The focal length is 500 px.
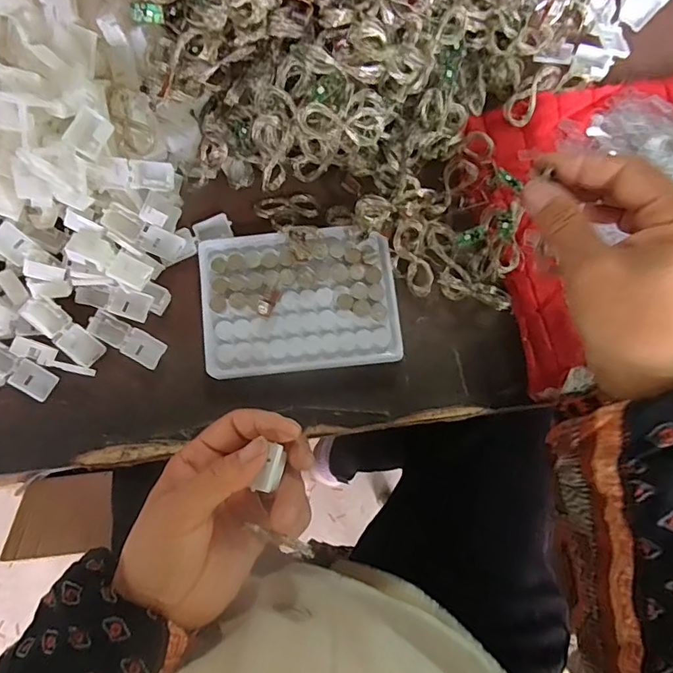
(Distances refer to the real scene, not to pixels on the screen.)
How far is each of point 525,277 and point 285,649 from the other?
0.27 metres

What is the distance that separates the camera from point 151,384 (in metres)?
0.34

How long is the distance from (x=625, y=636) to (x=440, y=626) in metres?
0.16

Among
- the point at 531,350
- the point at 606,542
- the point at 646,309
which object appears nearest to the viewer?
the point at 646,309

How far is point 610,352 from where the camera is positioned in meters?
0.25

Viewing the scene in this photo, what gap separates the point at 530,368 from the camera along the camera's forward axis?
0.35m

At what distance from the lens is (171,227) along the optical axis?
346 mm

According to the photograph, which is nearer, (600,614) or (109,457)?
(600,614)

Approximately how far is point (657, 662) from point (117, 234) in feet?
1.27

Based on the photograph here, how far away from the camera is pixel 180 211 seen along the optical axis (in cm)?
35.2

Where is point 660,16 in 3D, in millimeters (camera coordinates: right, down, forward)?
(250, -249, 407)

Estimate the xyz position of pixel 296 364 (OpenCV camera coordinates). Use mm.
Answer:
(-28, 18, 337)

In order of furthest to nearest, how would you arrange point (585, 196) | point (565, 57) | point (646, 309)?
point (565, 57)
point (585, 196)
point (646, 309)

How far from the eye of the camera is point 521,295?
13.95 inches

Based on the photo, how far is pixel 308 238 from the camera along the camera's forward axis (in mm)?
341

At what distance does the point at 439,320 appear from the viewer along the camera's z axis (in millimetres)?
357

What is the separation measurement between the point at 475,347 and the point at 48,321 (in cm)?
29.1

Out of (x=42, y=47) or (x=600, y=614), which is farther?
(x=42, y=47)

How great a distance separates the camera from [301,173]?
374 mm

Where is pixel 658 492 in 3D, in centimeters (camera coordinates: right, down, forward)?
(14.5, 7.1, 23.7)

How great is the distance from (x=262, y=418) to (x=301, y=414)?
5.7 cm

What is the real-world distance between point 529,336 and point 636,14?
0.900 feet

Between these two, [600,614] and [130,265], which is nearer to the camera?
[600,614]
